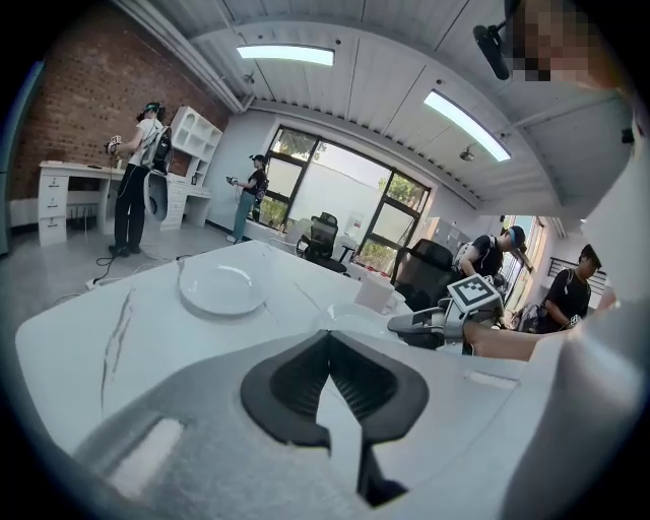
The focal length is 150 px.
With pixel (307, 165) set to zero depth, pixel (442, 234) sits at -0.49m.
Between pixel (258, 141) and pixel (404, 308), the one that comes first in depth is pixel (404, 308).
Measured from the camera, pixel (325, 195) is 2.98m away.
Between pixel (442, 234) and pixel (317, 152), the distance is 2.90m.
